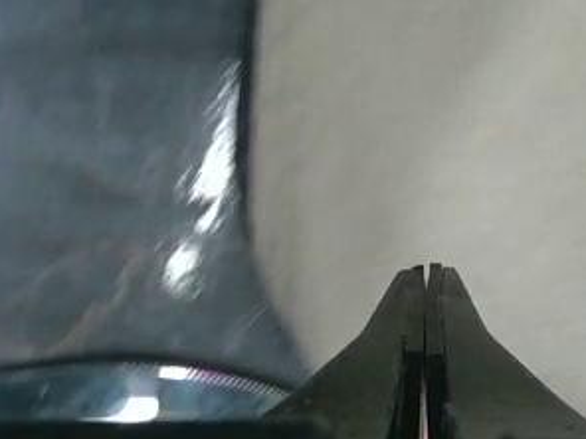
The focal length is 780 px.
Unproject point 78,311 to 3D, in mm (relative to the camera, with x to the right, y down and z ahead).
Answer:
(-55, 24, 218)

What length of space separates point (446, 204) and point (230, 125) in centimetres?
7.2

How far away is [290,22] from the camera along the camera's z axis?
19.2 centimetres

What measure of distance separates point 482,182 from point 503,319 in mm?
60

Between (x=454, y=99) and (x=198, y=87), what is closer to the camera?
(x=198, y=87)

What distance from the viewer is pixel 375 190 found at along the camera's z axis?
22.4cm

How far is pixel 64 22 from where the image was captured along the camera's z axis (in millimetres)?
179

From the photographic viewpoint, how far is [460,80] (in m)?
0.21

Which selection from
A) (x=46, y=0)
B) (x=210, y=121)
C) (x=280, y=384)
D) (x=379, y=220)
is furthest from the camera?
(x=280, y=384)

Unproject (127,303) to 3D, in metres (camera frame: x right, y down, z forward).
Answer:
(-0.043, 0.022, 0.222)

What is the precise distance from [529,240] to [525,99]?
5.3 centimetres

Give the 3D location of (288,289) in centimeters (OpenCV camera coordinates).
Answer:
(-0.1, 2.1, 23.4)

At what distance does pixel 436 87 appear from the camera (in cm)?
21.2

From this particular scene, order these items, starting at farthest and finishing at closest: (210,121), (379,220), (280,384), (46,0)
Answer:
(280,384)
(379,220)
(210,121)
(46,0)

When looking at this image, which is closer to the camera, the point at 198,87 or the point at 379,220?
the point at 198,87

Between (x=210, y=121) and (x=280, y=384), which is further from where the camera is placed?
(x=280, y=384)

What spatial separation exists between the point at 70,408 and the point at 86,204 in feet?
0.22

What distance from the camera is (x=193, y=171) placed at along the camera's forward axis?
206mm

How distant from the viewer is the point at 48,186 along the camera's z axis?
0.652 ft

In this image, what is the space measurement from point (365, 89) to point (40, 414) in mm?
128

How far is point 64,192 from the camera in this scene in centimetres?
20.0

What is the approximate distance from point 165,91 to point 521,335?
0.16 m

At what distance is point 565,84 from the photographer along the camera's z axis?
22.3cm
